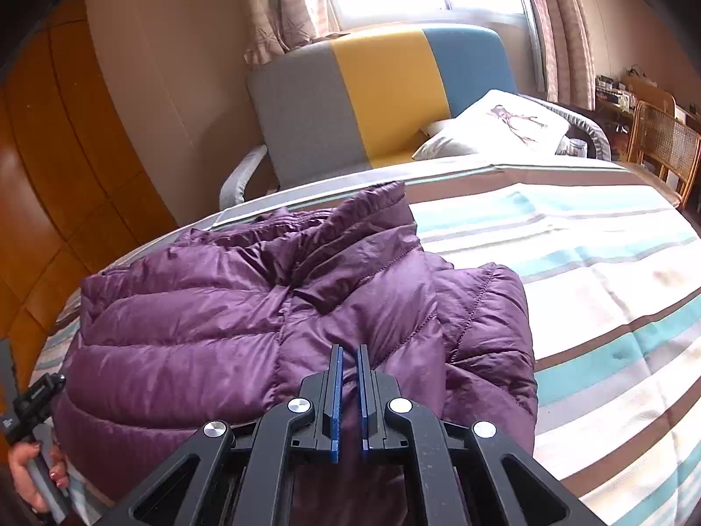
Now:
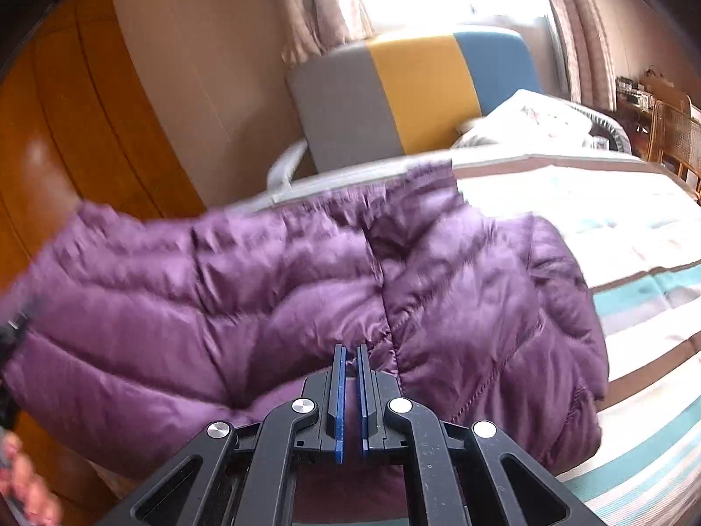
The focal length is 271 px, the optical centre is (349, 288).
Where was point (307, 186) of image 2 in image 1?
[248, 205]
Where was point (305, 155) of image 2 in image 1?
[261, 163]
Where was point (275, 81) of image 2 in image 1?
[238, 84]
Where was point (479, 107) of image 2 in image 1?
[449, 109]
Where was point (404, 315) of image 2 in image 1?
hidden
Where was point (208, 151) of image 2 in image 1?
[172, 157]
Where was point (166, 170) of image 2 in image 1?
[130, 178]
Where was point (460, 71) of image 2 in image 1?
[429, 71]
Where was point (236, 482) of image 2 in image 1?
on the gripper
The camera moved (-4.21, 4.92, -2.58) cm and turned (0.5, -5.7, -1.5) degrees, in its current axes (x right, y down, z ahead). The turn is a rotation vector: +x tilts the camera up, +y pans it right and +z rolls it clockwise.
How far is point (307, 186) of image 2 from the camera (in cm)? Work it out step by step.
Same point in image 1: (248, 205)
Lens distortion: too large to triangulate
Depth by eye ~ 44.8 cm
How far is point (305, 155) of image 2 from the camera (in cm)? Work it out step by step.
Same point in image 1: (261, 163)
Lens distortion: too large to triangulate
Depth by eye ~ 103.4 cm
